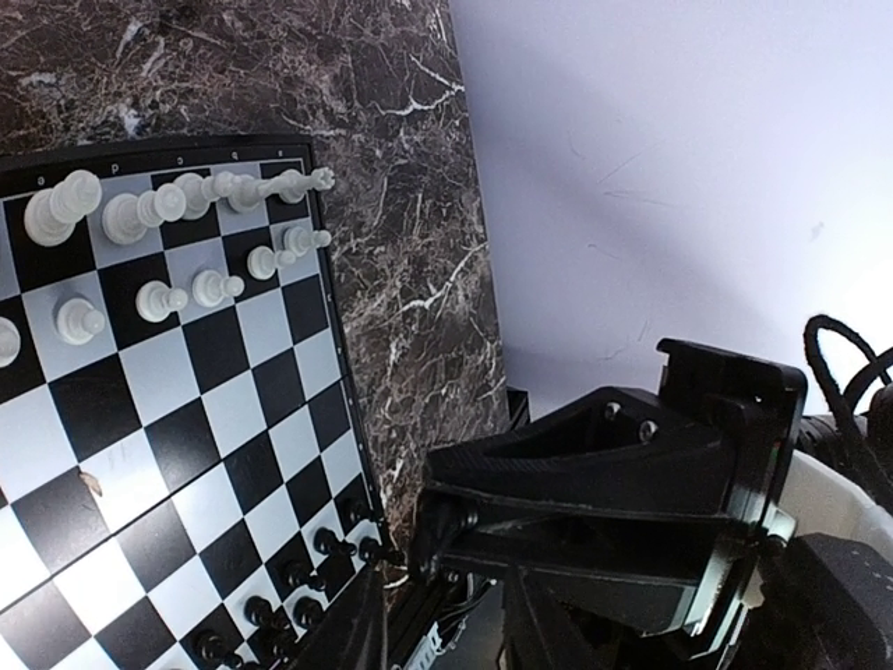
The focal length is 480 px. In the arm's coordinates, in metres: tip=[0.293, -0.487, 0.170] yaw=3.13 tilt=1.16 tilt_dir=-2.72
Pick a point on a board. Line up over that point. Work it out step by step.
Board: at (182, 452)
Where the gripper would land: (125, 480)
Error right in the image ≈ 0.029 m
Error up in the image ≈ 0.005 m
Image right, in the arm's axes = (cos(yaw), sin(yaw)) = (cos(3.13), sin(3.13)) = (-1.000, 0.012)
Image up, in the arm's axes = (-sin(yaw), cos(yaw)) = (-0.012, -1.000)
Move = error right * image right + error up * image up = 0.029 * (-1.000, 0.012) + 0.005 * (-0.012, -1.000) = (-0.029, -0.005) m
Goal = tip + move = (0.293, -0.487) + (-0.029, -0.005) = (0.264, -0.492) m
Length of the move = sqrt((-0.029)^2 + (-0.005)^2) = 0.029 m
Lined up already (within 0.02 m)? 0.029 >= 0.02, so no
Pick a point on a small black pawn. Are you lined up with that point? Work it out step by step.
Small black pawn: at (327, 543)
Where the gripper would land: (125, 480)
Error right in the image ≈ 0.117 m
Error up in the image ≈ -0.068 m
Image right, in the arm's axes = (cos(yaw), sin(yaw)) = (cos(3.13), sin(3.13)) = (-1.000, 0.012)
Image up, in the arm's axes = (-sin(yaw), cos(yaw)) = (-0.012, -1.000)
Move = error right * image right + error up * image up = 0.117 * (-1.000, 0.012) + (-0.068) * (-0.012, -1.000) = (-0.116, 0.069) m
Goal = tip + move = (0.293, -0.487) + (-0.116, 0.069) = (0.177, -0.418) m
Length of the move = sqrt((-0.116)^2 + 0.069^2) = 0.135 m
Lined up (within 0.02 m)? 0.135 >= 0.02, so no
